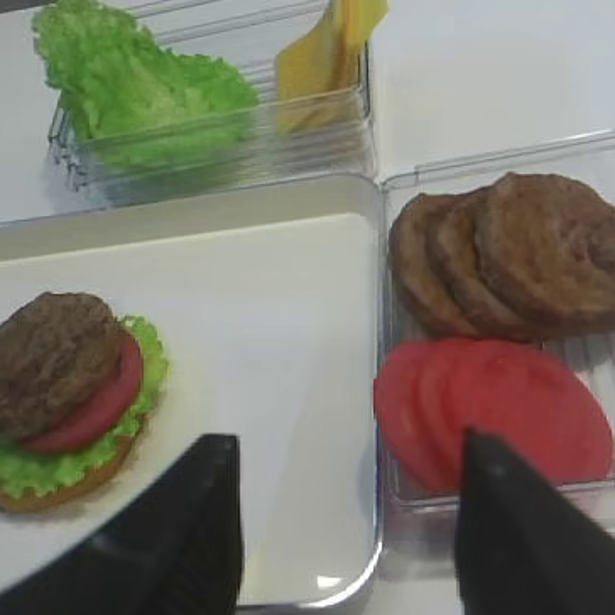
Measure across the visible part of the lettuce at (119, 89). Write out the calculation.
True span ≈ 13.0 cm
Endpoints: (36, 49), (231, 143)
Span in the image = √((231 - 36)² + (143 - 49)²) = 216 px
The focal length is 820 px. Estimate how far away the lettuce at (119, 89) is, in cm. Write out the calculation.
Depth = focal length × true span / span in the image = 820 × 13.0 / 216 = 49.4 cm
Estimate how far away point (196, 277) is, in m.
0.504
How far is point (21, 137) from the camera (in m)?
0.635
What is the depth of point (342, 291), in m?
0.470
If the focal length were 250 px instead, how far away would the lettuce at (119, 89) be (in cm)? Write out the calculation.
Depth = focal length × true span / span in the image = 250 × 13.0 / 216 = 15.0 cm
